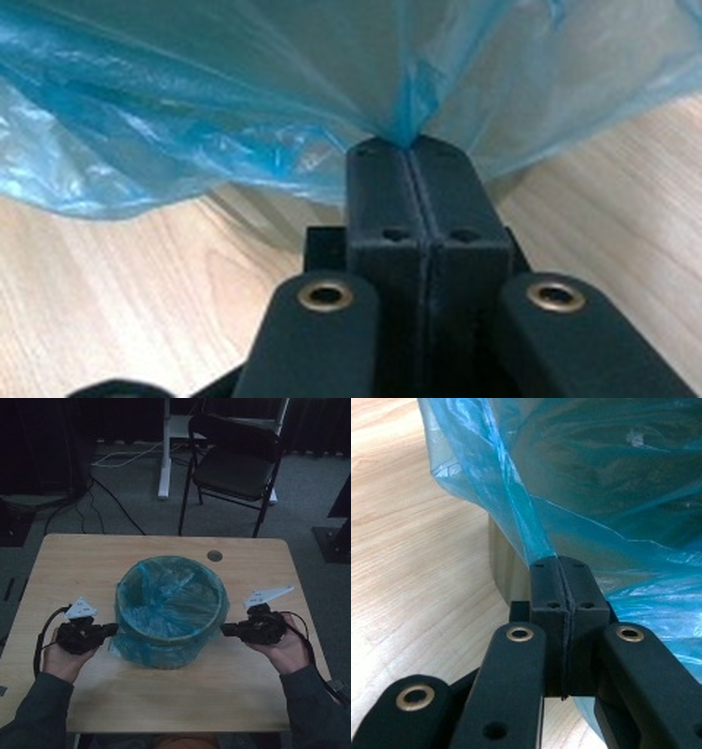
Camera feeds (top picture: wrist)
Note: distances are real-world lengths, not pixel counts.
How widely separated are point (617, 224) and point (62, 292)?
0.213m

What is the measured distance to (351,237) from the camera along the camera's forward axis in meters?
0.081

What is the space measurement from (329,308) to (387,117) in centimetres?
5.1

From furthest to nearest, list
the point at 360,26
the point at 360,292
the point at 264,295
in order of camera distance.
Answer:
the point at 264,295 → the point at 360,26 → the point at 360,292

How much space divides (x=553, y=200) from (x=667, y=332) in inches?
2.25

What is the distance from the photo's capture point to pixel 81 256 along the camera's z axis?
270mm

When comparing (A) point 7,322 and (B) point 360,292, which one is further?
(A) point 7,322

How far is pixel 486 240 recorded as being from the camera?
0.261 feet

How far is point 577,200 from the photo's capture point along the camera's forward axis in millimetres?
245

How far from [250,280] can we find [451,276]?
0.596ft

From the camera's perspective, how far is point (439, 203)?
88mm

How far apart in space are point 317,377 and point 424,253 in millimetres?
25

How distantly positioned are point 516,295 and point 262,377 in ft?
0.097

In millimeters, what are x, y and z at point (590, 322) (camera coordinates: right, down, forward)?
(24, 13, 69)

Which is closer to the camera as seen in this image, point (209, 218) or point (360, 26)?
point (360, 26)

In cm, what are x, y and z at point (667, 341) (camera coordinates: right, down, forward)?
(10.2, 4.6, 22.0)

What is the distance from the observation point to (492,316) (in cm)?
7.8

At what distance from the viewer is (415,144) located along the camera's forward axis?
11.5 centimetres

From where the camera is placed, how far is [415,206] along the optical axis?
89mm

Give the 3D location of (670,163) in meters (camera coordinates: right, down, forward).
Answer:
(0.115, -0.013, 0.244)

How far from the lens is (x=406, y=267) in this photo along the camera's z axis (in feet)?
0.263

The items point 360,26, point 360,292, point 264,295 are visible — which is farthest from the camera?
point 264,295

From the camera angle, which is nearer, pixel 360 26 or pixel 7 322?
pixel 360 26
